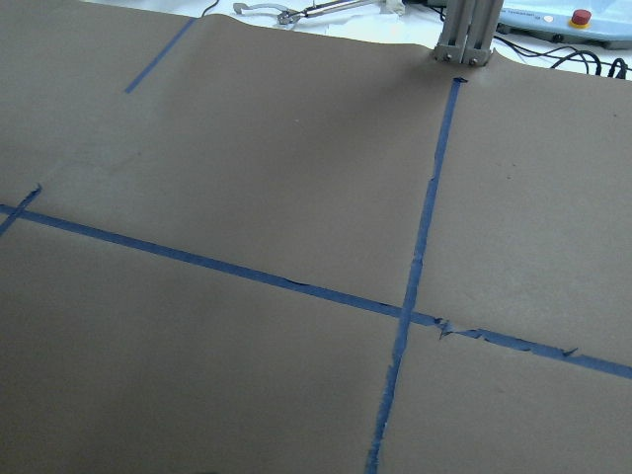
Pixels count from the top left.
What distance is there between pixel column 425, row 265 and pixel column 443, row 94? [cm]
25.5 cm or so.

Which sits in front relative to the camera, pixel column 412, row 218 or pixel column 598, row 19?
Pixel column 412, row 218 is the nearer one.

In this photo, does pixel column 443, row 94 lie less than 83 cm from the point the shot was taken from? (Y/N)
Y

What distance is pixel column 158, row 302 from the camera at? [cm]
39.7 cm, roughly.

Estimate the camera's range to pixel column 317, row 350. [cm]
I'd estimate 36.8 cm.

What's the z-distance of pixel column 425, row 265 from the camera? [cm]
It's roughly 41.3 cm from the lens.

distance camera pixel column 519, row 260
[cm]
Around 41.5 cm.

